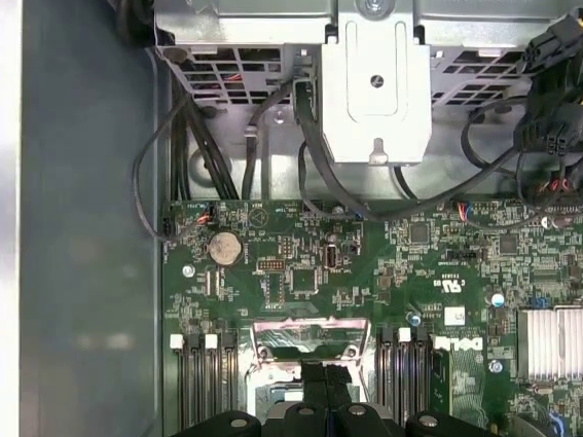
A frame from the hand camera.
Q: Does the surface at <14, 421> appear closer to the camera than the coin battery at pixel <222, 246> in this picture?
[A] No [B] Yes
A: [B]
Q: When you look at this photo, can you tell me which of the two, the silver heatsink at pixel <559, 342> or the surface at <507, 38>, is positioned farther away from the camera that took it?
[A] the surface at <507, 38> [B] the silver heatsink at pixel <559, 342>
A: [B]
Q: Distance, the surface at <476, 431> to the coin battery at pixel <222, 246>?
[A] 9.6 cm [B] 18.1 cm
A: [B]
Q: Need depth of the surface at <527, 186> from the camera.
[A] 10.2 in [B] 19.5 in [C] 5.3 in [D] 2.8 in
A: [A]
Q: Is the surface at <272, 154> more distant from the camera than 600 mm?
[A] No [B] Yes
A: [A]
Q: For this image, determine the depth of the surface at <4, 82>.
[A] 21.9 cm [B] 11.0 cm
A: [B]
